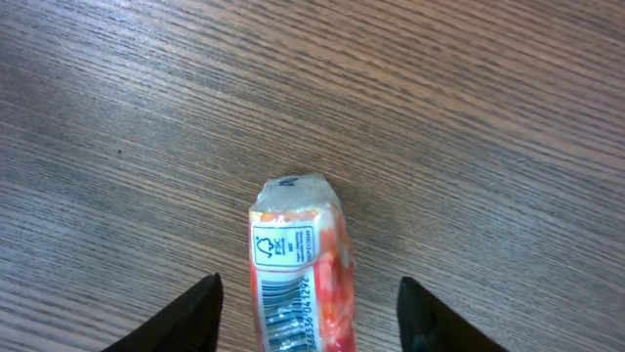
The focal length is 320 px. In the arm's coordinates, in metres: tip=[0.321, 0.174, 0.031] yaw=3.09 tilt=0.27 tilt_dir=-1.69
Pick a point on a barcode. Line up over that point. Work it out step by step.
Barcode: at (281, 315)
Spot straight below the gripper: (308, 291)
Offset right in the picture ≈ -0.007 m
Offset up in the picture ≈ -0.001 m
Picture right, in the arm's axes = (cos(yaw), sin(yaw)) = (cos(3.09), sin(3.09)) = (-0.999, 0.052)
Picture up, in the arm's axes = (-sin(yaw), cos(yaw)) = (-0.052, -0.999)
Move = offset right × picture right + offset up × picture up = -0.007 × (-0.999, 0.052) + (-0.001) × (-0.052, -0.999) = (0.007, 0.001) m
New position = tip + move = (0.321, 0.174) + (0.007, 0.001) = (0.328, 0.175) m
Distance to move = √(0.007² + 0.001²) = 0.007 m
Lined up before moving (within 0.02 m)? 0.007 < 0.02, so yes
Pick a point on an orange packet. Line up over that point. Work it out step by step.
Orange packet: at (297, 243)
Spot straight below the gripper: (308, 291)
Offset right in the picture ≈ -0.003 m
Offset up in the picture ≈ 0.018 m
Picture right, in the arm's axes = (cos(yaw), sin(yaw)) = (cos(3.09), sin(3.09)) = (-0.999, 0.052)
Picture up, in the arm's axes = (-sin(yaw), cos(yaw)) = (-0.052, -0.999)
Move = offset right × picture right + offset up × picture up = -0.003 × (-0.999, 0.052) + 0.018 × (-0.052, -0.999) = (0.002, -0.018) m
New position = tip + move = (0.321, 0.174) + (0.002, -0.018) = (0.323, 0.156) m
Distance to move = √(0.002² + (-0.018)²) = 0.018 m
Lined up before moving (within 0.02 m)? 0.018 < 0.02, so yes
